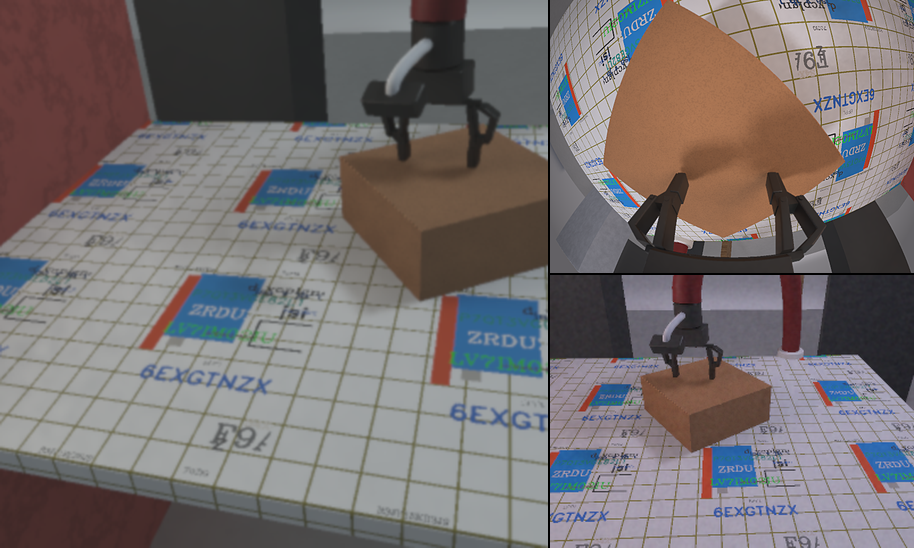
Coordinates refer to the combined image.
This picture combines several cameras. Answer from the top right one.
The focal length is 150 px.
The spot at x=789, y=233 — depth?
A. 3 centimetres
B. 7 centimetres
B. 7 centimetres
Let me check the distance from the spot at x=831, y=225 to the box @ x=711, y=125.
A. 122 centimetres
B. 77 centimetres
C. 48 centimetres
A. 122 centimetres
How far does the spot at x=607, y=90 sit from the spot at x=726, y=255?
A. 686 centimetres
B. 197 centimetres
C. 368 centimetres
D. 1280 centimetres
B. 197 centimetres
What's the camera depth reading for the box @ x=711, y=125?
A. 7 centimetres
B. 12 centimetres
B. 12 centimetres
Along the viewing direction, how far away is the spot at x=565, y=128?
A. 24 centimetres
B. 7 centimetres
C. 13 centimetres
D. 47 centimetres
A. 24 centimetres
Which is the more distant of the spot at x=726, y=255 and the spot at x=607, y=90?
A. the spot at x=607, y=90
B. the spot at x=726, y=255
B. the spot at x=726, y=255
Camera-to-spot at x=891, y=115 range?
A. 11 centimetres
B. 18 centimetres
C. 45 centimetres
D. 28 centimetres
B. 18 centimetres
